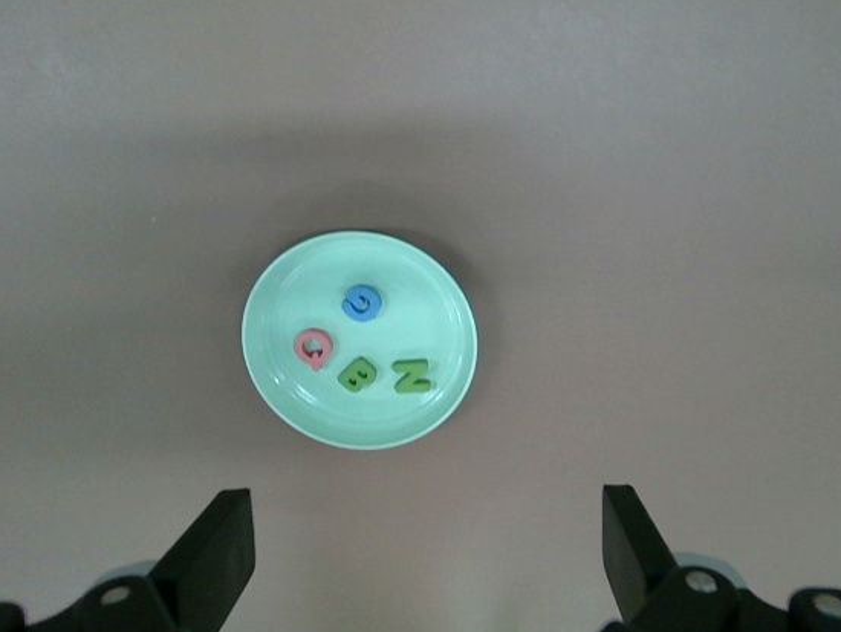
Counting only the direction the gripper points, the green plate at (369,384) is ahead of the jaw tips by thirty-six centimetres.
For alignment with the green plate, the direction of travel is left.
